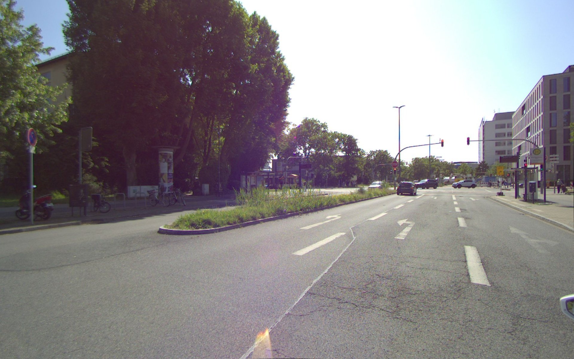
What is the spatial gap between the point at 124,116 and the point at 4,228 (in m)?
13.7

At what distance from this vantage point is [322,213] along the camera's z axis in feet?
40.6

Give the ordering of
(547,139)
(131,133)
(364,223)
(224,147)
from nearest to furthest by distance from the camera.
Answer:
1. (364,223)
2. (131,133)
3. (224,147)
4. (547,139)

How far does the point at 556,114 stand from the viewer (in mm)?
71085

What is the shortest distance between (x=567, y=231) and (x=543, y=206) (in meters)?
8.03

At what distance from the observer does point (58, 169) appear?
22736 mm

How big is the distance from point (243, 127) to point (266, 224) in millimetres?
26331

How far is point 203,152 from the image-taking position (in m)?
41.7

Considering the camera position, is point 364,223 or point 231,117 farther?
point 231,117

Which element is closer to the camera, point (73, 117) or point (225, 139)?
point (73, 117)

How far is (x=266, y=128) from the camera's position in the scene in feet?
138

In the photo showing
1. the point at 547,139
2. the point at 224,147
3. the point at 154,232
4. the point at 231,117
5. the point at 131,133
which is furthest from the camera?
the point at 547,139

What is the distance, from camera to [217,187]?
2759 centimetres

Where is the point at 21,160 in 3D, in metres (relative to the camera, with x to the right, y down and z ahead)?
(-19.81, -1.52, 21.75)

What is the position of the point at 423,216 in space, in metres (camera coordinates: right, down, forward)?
(5.58, 1.37, 12.22)

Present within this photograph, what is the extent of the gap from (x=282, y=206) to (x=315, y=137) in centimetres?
6647

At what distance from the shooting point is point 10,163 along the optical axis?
21.1 m

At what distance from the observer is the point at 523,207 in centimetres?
1508

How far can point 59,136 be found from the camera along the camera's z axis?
2436 centimetres

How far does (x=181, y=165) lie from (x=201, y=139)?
1193 cm

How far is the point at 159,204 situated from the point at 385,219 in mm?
12827

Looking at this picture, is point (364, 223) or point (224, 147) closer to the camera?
point (364, 223)

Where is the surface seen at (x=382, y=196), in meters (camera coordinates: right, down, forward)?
(8.11, 1.20, 25.56)
